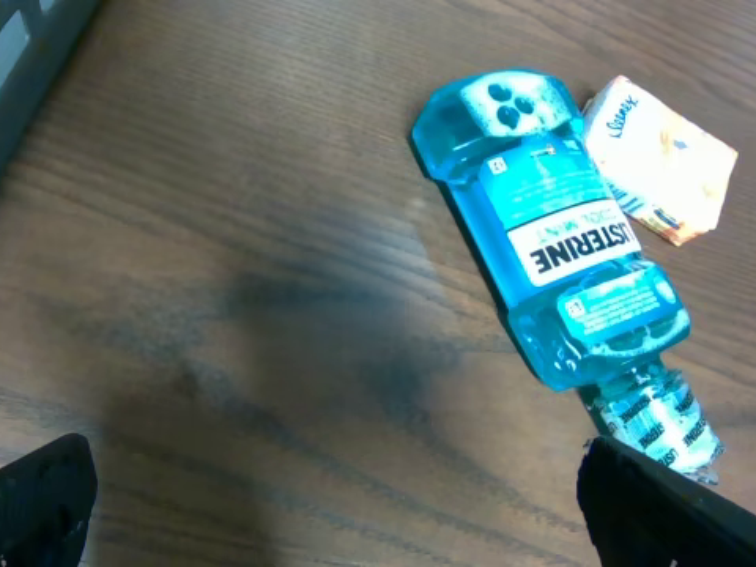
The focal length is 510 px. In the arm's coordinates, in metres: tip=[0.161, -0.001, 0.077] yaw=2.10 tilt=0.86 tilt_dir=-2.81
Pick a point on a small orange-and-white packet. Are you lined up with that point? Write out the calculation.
Small orange-and-white packet: at (659, 158)
Spot straight below the gripper: (270, 476)
Gap right in the picture ~ 0.172 m
Gap up in the picture ~ 0.139 m
Picture right, in the arm's axes = (cos(yaw), sin(yaw)) = (cos(2.10), sin(2.10)) = (-0.505, 0.863)
Picture up, in the arm's axes = (-sin(yaw), cos(yaw)) = (-0.863, -0.505)
Move = gap right * picture right + gap up * picture up = 0.172 * (-0.505, 0.863) + 0.139 * (-0.863, -0.505) = (-0.207, 0.078) m
Target = tip + move = (0.161, -0.001) + (-0.207, 0.078) = (-0.046, 0.077) m
Distance to move = sqrt((-0.207)**2 + 0.078**2) = 0.221 m
Lined up (within 0.02 m)? 0.221 >= 0.02, so no
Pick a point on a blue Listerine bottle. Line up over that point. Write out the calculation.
Blue Listerine bottle: at (550, 251)
Spot straight below the gripper: (270, 476)
Gap right in the picture ~ 0.099 m
Gap up in the picture ~ 0.081 m
Picture right, in the arm's axes = (cos(yaw), sin(yaw)) = (cos(2.10), sin(2.10)) = (-0.505, 0.863)
Picture up, in the arm's axes = (-sin(yaw), cos(yaw)) = (-0.863, -0.505)
Move = gap right * picture right + gap up * picture up = 0.099 * (-0.505, 0.863) + 0.081 * (-0.863, -0.505) = (-0.120, 0.045) m
Target = tip + move = (0.161, -0.001) + (-0.120, 0.045) = (0.041, 0.044) m
Distance to move = sqrt((-0.120)**2 + 0.045**2) = 0.128 m
Lined up already (within 0.02 m)? 0.128 >= 0.02, so no
